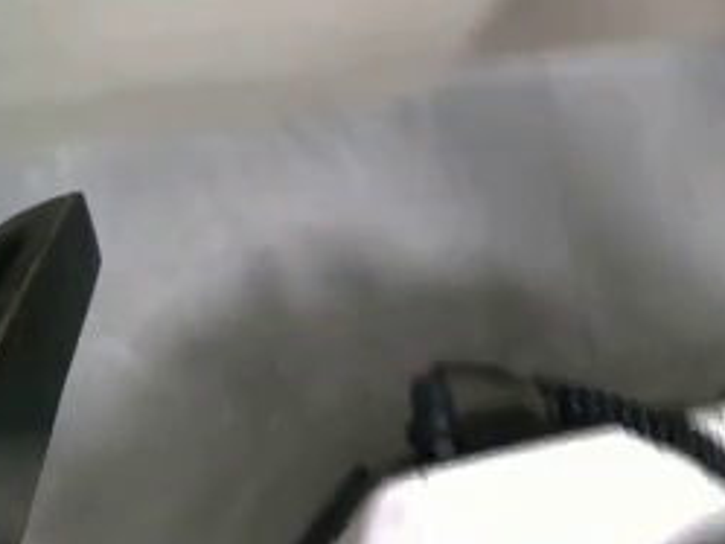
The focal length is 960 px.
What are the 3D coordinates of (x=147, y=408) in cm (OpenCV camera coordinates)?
(-15.8, 10.1, 71.0)

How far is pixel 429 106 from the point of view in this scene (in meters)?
0.745

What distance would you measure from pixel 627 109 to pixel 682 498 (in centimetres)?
36.3

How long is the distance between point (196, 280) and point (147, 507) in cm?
17.2

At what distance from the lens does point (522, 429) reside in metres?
0.521

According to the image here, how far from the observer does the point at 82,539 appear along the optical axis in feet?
2.321

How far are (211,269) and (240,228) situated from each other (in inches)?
1.47

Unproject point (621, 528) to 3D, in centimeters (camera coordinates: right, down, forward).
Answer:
(14.0, 13.8, 51.4)

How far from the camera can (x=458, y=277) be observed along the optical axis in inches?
29.51

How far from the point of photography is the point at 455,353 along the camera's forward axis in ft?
2.458

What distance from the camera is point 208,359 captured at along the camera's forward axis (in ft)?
2.351

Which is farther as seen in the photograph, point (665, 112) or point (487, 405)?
point (665, 112)

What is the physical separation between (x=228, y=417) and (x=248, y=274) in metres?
0.108

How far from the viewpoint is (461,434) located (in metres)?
0.532

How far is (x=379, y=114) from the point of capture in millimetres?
737

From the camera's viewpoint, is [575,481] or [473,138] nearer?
[575,481]

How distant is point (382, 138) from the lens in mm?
739

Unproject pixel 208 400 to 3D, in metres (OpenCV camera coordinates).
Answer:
(-0.114, 0.095, 0.717)

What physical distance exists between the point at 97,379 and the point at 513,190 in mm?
349

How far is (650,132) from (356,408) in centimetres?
32.8

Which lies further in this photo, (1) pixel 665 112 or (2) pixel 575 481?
(1) pixel 665 112
